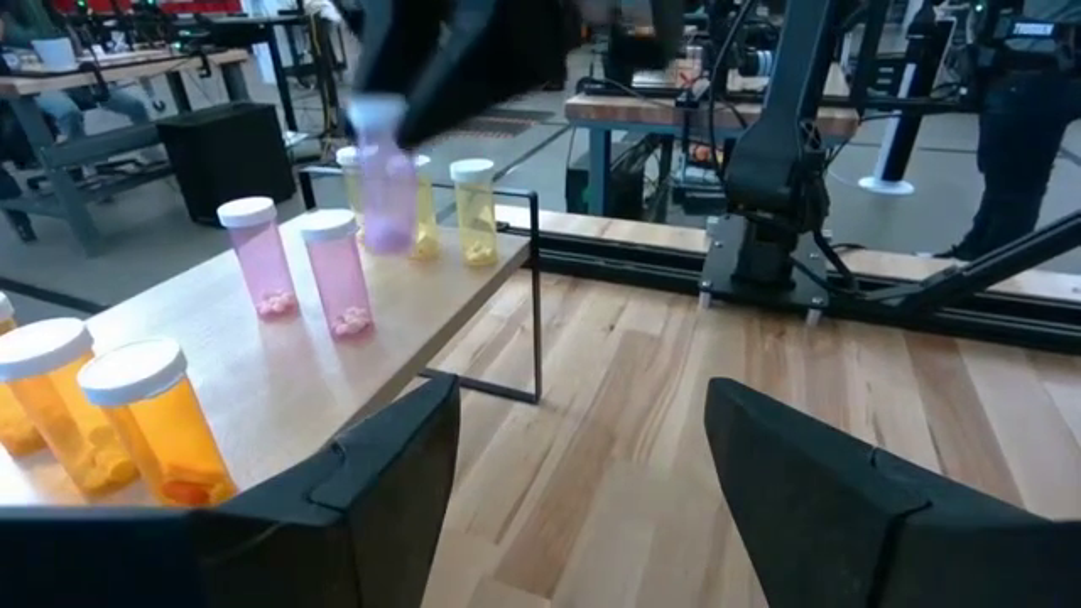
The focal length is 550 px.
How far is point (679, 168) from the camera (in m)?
2.39
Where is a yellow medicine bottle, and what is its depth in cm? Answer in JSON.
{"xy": [46, 348], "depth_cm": 17.2}
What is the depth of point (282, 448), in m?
0.21
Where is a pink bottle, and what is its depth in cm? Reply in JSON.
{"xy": [245, 217], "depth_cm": 27.4}
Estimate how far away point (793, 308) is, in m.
0.54
